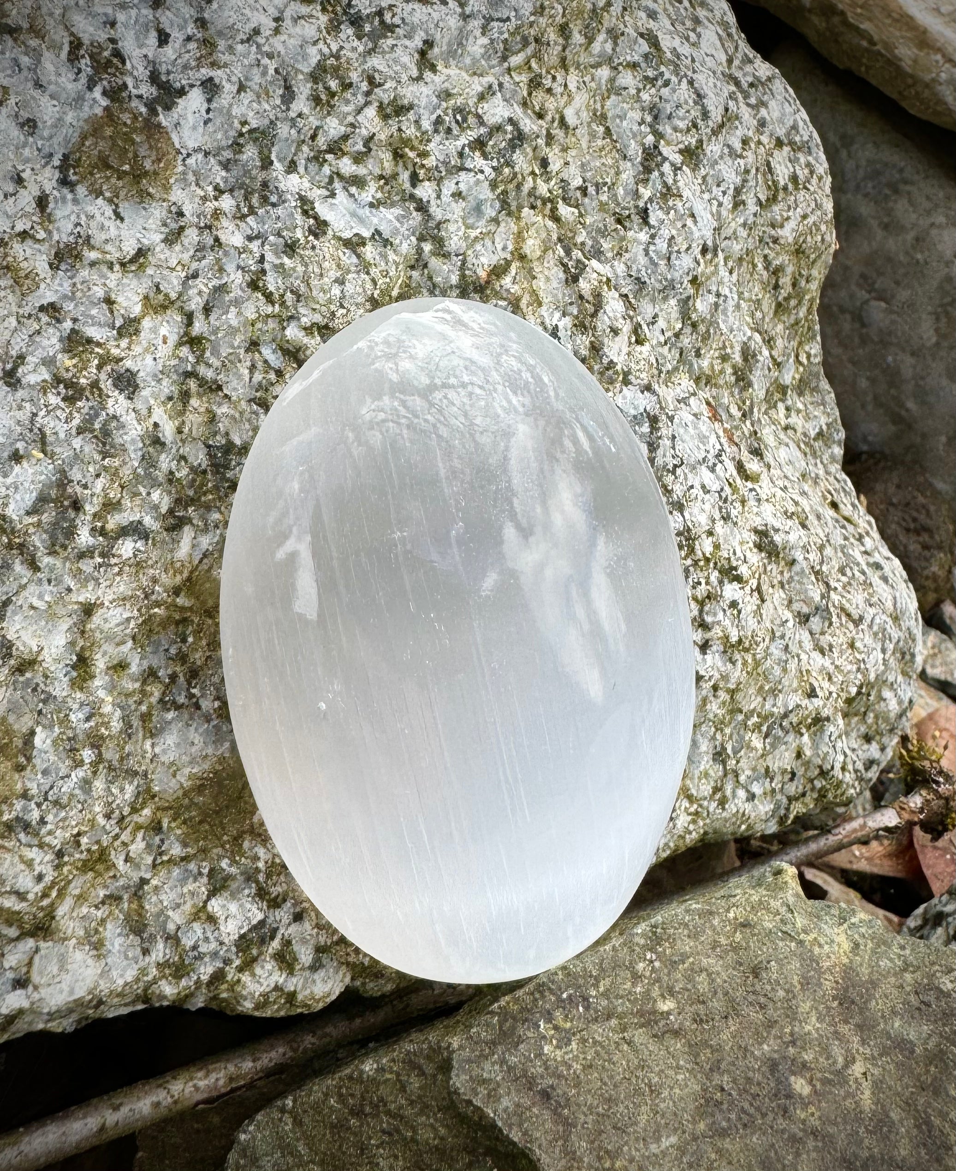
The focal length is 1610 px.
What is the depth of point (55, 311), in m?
0.173
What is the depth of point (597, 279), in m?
0.203
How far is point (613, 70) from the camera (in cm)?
20.7
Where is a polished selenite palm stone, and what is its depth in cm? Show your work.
Position in the image: (456, 642)
Edges: (423, 300), (489, 979)
Span in the image = √((489 - 423)² + (979 - 300)²) = 682 px
Real span ≈ 6.9 cm
Depth = focal length · real span / span in the image = 1610 · 6.9 / 682 = 16.3 cm
